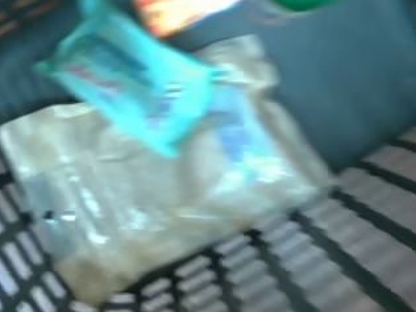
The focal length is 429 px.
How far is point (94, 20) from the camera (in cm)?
33.5
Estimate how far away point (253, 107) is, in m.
0.340
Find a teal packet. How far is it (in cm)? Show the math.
Pixel: (131, 77)
Opposite edges: (69, 34), (199, 118)
Size in pixels = √((199 - 69)² + (118 - 34)²) = 155 px
Physical size ≈ 12.1 cm
Depth = focal length · physical size / size in pixels = 429 · 12.1 / 155 = 33.5 cm
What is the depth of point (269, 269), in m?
0.281
